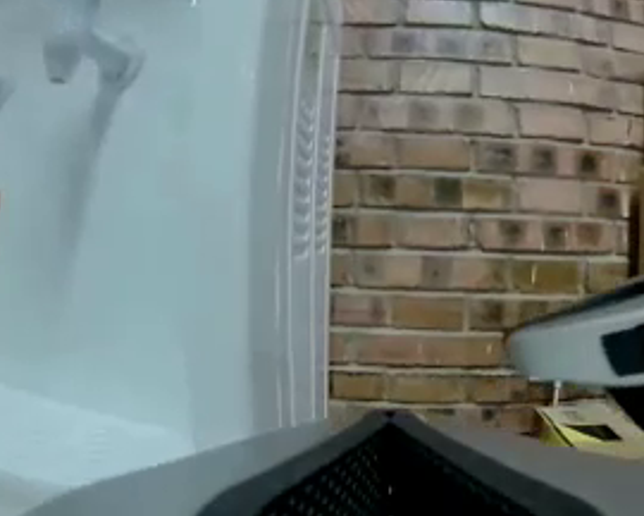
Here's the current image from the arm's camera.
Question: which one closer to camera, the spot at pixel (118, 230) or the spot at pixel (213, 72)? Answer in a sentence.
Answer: Of the spot at pixel (118, 230) and the spot at pixel (213, 72), the camera is closer to the spot at pixel (213, 72).

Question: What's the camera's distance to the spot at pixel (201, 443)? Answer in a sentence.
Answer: The spot at pixel (201, 443) has a depth from the camera of 154 mm.

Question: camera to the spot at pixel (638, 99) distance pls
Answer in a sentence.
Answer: Looking through the camera, the spot at pixel (638, 99) is about 432 mm away.

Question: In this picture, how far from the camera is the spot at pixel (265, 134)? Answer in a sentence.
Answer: From the viewpoint of this photo, the spot at pixel (265, 134) is 160 mm away.

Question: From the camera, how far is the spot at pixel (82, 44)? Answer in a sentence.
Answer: The z-distance from the camera to the spot at pixel (82, 44) is 138 mm.

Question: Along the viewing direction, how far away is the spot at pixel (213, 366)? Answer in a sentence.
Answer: Relative to the camera, the spot at pixel (213, 366) sits at a depth of 150 mm.

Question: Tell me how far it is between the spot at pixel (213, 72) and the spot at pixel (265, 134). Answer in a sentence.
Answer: The straight-line distance between the spot at pixel (213, 72) and the spot at pixel (265, 134) is 36 mm.

